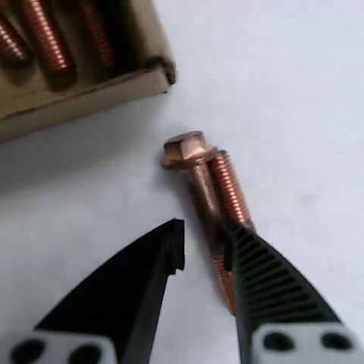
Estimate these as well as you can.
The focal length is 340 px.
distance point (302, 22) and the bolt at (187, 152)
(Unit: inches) 2.7 inches
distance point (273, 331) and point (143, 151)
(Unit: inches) 3.3 inches
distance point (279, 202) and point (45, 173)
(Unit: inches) 3.7 inches
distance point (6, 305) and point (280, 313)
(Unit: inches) 4.4 inches
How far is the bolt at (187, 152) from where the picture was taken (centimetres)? 12.4 centimetres
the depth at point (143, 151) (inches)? 5.3 inches
